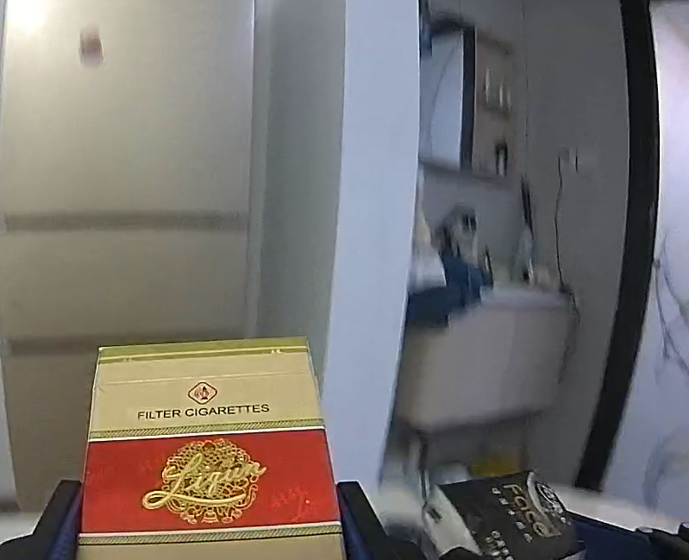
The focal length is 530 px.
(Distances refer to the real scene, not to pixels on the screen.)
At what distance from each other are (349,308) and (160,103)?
0.690 meters

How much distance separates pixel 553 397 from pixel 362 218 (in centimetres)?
111.2

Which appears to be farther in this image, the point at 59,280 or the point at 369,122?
the point at 369,122

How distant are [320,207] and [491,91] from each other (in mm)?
1171

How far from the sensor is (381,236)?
1.392 meters

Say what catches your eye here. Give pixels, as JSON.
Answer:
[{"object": "tissue pack", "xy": [512, 514]}]

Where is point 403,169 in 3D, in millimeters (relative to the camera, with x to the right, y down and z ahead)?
(164, -294, 1399)

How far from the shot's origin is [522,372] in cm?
177.0

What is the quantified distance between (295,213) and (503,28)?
4.780ft

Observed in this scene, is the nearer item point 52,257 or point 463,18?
point 52,257

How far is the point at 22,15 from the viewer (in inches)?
31.76

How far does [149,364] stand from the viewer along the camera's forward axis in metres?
0.121

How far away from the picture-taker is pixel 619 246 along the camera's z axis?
1900 millimetres

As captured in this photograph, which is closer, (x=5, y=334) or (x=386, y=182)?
(x=5, y=334)

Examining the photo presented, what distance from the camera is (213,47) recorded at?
102.6cm

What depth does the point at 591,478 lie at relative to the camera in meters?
1.925

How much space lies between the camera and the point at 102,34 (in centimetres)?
89.9

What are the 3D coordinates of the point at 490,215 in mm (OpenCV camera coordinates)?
(623, -280, 2181)
